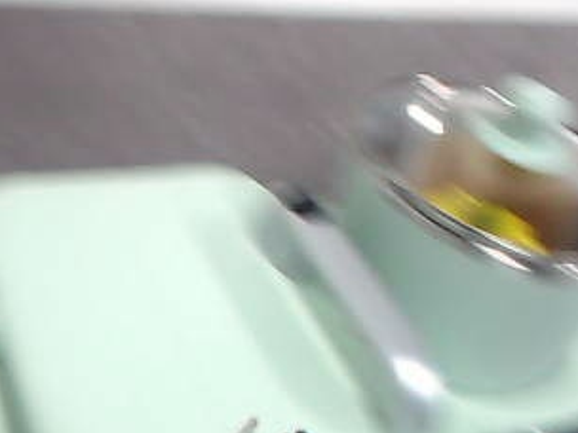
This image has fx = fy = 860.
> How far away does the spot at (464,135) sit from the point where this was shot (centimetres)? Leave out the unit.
44.6
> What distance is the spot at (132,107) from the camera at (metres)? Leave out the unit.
0.680
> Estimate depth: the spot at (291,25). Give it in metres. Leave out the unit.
0.877
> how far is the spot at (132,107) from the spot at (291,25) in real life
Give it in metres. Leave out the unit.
0.257
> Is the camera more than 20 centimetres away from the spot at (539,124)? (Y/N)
Y.
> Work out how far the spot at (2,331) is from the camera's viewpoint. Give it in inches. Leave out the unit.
14.1
